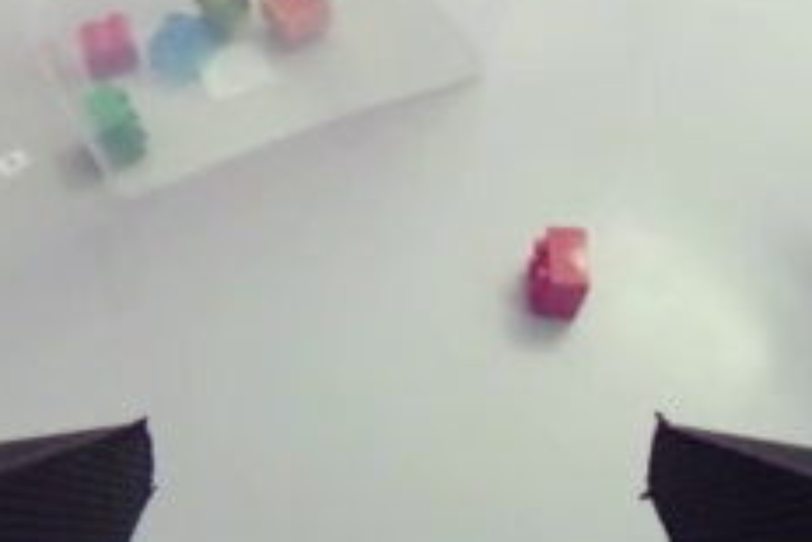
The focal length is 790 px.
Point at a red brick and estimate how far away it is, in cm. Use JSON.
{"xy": [558, 271], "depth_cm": 35.8}
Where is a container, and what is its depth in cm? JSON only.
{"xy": [358, 47], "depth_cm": 39.6}
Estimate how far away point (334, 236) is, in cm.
39.7
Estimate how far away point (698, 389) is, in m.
0.36
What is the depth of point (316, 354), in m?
0.36
